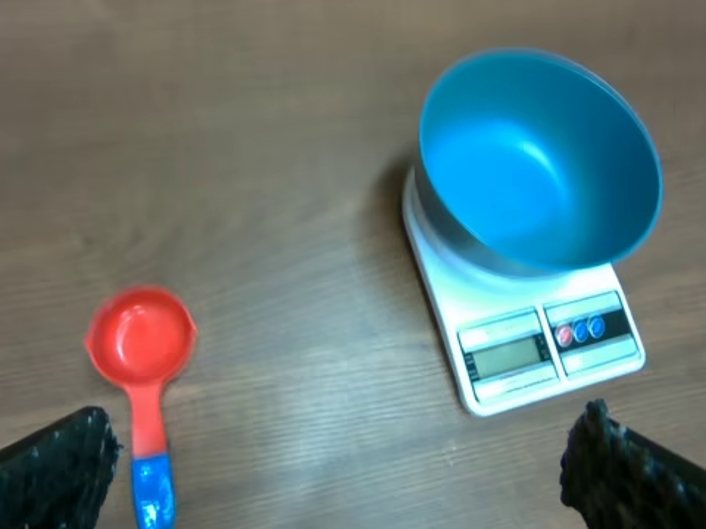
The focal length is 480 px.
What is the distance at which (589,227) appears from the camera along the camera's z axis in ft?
1.156

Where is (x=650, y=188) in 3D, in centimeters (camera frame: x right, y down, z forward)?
(20.0, -5.1, 32.0)

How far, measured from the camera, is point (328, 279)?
0.365m

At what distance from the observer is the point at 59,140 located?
373 millimetres

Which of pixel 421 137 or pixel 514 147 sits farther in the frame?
pixel 514 147

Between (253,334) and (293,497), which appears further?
(253,334)

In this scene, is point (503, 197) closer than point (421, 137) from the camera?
No

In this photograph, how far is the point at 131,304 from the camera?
31.6cm

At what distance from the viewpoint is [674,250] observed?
425mm

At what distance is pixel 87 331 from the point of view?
1.068 ft

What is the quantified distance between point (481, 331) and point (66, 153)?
1.134 feet

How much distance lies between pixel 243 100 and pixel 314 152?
0.078 meters

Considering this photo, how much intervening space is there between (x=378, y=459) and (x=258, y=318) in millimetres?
129

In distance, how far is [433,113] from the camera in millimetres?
317

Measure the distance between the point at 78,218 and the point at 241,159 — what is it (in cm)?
13.1

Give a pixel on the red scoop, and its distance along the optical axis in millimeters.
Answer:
[141,341], 319 millimeters

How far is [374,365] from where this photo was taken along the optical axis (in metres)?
0.347

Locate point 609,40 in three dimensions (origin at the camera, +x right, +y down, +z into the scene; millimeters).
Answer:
(276, -241, 511)
